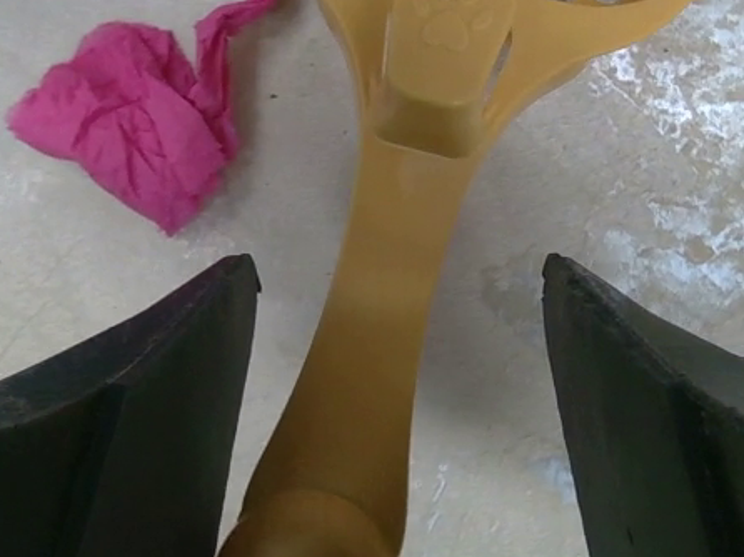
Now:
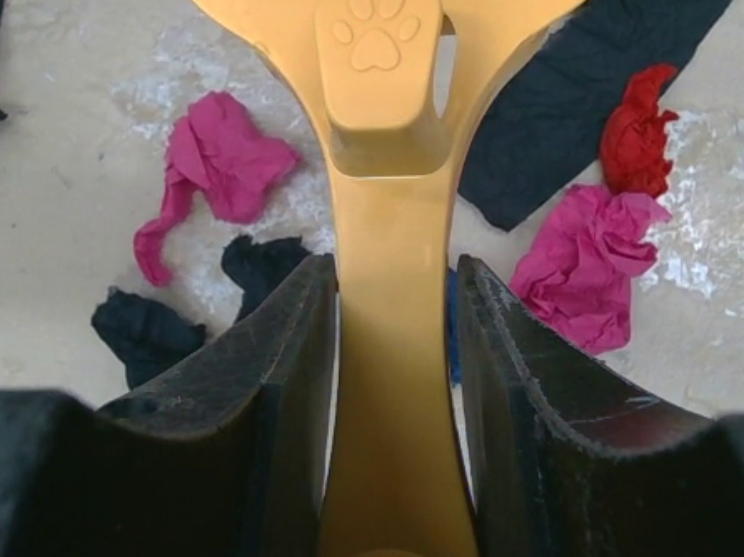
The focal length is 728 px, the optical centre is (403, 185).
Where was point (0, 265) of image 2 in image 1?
[301, 203]
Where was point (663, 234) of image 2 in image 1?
out of view
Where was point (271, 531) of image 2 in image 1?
on the gripper
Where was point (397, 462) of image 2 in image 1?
moved
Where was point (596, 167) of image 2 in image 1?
out of view
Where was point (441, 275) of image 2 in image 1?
moved
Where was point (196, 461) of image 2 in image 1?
on the gripper
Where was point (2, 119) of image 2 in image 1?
out of view
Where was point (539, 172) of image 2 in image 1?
out of view
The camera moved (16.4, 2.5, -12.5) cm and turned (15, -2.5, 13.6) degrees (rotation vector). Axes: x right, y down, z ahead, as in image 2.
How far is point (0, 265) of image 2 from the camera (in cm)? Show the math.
Match in image 1: (301, 203)
Lens distortion: small
Without the rotation = (301, 203) rotated by (-15, 2.5, -13.6) degrees = (360, 418)
Shift in x = 360 - 0 = 360 px
Pixels from centre = 360 - 403 = -43 px
Depth = (focal length * move right - pixels from centre * move ahead) / shift = (728 * 16.4 - (-43) * (-12.5)) / 360 = (11939.2 - 537.5) / 360 = 11401.7 / 360 = 31.7 cm
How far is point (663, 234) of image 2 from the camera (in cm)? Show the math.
Match in image 1: out of view, so can't triangulate
Depth ≈ 29.4 cm
